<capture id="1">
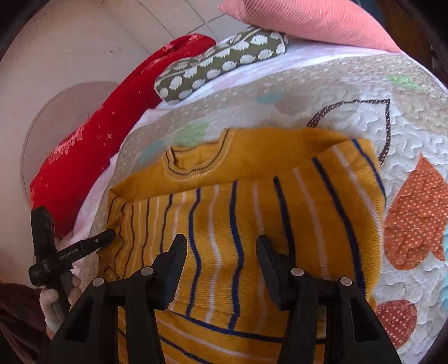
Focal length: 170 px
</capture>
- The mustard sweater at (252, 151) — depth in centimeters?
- The mustard sweater at (252, 151) sits about 18.6 cm away.
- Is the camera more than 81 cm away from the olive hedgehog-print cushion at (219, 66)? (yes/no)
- no
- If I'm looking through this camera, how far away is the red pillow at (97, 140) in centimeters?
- The camera is 49.0 cm from the red pillow at (97, 140).
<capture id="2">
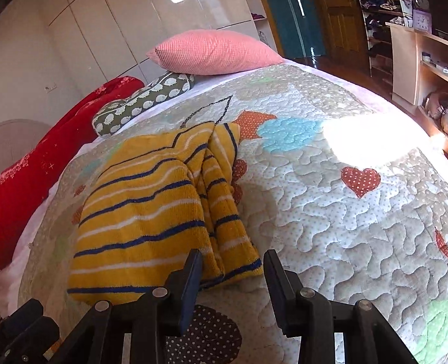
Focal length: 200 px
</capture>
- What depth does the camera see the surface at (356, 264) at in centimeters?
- Roughly 11.7 cm.
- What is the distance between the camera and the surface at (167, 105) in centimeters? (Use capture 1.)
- The surface at (167, 105) sits about 48.9 cm away.
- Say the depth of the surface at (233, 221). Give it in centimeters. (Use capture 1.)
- 14.5 cm or so.
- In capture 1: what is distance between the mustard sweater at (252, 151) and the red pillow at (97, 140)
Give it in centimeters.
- Best guess: 59.2 cm.
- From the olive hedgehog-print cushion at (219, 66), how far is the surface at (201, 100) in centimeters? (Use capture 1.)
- My estimate is 12.9 cm.
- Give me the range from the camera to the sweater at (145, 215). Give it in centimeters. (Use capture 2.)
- Depth: 16.3 cm.
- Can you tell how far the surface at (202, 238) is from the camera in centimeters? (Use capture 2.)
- I'd estimate 13.4 cm.
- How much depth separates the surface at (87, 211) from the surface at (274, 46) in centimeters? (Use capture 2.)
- That's about 194.7 cm.
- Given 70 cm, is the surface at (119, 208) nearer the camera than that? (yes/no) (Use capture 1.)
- yes
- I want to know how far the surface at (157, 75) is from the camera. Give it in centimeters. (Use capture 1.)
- About 56.1 cm.
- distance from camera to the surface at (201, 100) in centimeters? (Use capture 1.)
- I'd say 35.0 cm.
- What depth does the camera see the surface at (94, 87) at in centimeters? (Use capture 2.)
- About 183.3 cm from the camera.
